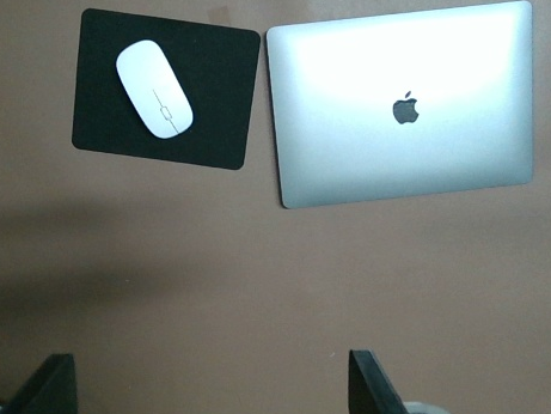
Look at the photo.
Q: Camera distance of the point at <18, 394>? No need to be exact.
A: 0.12 m
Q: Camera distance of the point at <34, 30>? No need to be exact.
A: 0.50 m
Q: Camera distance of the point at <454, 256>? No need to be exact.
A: 0.59 m
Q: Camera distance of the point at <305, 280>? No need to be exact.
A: 0.59 m
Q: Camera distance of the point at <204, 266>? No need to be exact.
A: 0.57 m
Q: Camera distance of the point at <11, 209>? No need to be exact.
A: 0.54 m
